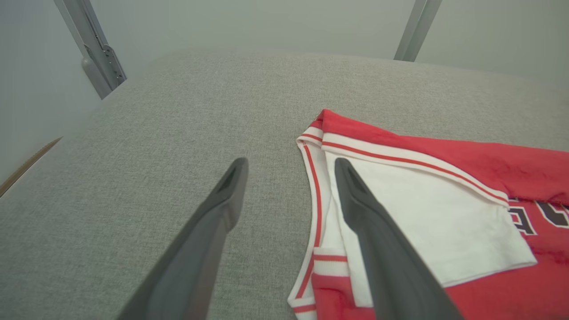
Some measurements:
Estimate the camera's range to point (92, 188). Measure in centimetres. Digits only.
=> 18.6
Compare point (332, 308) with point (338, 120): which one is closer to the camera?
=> point (332, 308)
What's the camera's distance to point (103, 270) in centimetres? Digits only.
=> 14.6
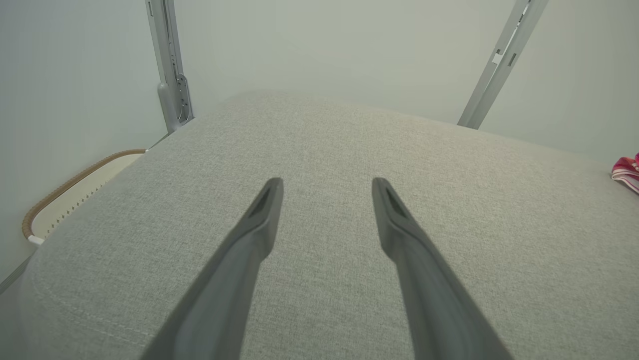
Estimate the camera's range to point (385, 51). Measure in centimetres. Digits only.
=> 70.9
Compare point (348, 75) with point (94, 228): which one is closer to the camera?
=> point (94, 228)
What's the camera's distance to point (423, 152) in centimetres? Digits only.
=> 36.0
